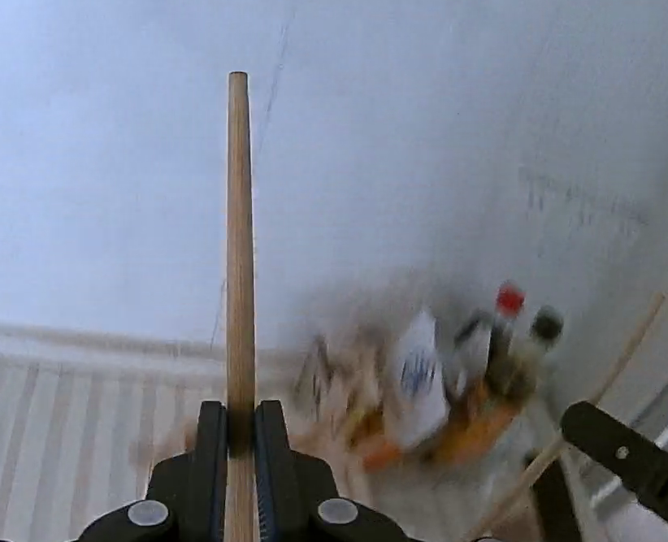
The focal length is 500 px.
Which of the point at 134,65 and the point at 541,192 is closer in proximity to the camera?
the point at 134,65

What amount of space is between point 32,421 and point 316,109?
1.389 feet

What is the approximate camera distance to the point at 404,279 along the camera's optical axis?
54.1 centimetres

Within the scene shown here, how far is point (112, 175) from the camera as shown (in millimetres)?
399

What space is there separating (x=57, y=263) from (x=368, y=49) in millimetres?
355

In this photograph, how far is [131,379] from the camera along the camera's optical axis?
0.529 meters

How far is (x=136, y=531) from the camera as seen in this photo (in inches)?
2.50

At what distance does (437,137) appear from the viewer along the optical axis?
1.469ft

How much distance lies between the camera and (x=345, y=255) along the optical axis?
1.668 feet

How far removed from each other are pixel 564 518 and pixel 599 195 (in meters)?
0.413

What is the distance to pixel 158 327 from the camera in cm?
51.7

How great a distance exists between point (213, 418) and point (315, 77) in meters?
0.345

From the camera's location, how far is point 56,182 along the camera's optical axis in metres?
0.387

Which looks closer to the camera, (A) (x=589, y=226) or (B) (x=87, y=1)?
(B) (x=87, y=1)

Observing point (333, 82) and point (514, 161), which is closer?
point (333, 82)

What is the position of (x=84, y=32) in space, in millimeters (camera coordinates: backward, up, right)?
(-318, 188, -183)

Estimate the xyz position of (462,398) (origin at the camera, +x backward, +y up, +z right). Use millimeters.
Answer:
(-511, -134, 142)

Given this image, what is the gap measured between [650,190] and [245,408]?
626 millimetres

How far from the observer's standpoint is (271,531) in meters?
0.073

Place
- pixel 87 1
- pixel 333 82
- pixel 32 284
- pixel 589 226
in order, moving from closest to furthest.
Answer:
1. pixel 87 1
2. pixel 333 82
3. pixel 32 284
4. pixel 589 226

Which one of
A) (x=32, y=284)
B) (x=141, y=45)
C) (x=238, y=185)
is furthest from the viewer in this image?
(x=32, y=284)

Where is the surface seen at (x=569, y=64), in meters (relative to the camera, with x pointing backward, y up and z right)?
(-0.421, 0.198, 0.239)

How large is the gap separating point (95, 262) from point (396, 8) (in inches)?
14.38
